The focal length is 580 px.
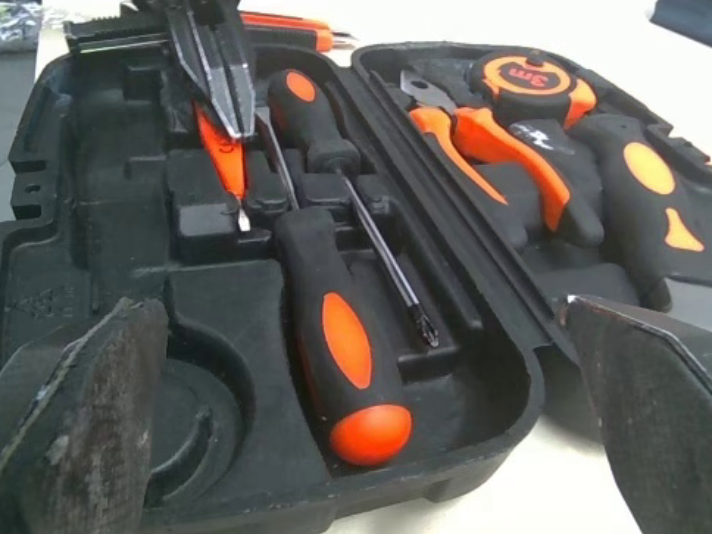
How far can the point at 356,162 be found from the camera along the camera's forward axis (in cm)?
23.8

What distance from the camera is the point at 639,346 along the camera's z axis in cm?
8.1

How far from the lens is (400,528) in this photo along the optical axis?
0.15 meters

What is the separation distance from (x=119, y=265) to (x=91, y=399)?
14.0 cm

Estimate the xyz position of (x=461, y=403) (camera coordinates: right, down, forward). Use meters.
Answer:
(0.031, 0.040, 0.173)

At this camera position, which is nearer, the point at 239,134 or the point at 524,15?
the point at 239,134

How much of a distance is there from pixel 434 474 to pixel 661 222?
0.472 ft

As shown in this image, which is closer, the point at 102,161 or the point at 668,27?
the point at 102,161

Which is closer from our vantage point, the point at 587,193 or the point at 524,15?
the point at 587,193

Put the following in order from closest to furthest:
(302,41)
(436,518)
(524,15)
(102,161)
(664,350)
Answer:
1. (664,350)
2. (436,518)
3. (102,161)
4. (302,41)
5. (524,15)

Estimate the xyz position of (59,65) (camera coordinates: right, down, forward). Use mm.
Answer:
(-136, -92, 254)

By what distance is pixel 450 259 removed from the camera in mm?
196

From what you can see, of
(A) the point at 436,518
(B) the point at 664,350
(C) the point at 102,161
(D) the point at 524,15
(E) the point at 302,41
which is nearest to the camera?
(B) the point at 664,350

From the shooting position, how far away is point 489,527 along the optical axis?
150 mm

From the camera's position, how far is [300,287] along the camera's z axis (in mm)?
178

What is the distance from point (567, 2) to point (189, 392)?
21.25 inches

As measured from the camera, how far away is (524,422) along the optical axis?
0.14m

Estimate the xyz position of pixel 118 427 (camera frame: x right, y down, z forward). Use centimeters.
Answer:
(-3.1, 2.1, 7.3)

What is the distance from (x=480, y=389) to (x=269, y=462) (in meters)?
0.07

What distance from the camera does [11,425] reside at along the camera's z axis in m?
0.06

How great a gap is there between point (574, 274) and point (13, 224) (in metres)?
0.19

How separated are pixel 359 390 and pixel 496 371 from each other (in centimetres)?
4.4

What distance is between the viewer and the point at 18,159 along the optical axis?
0.647ft
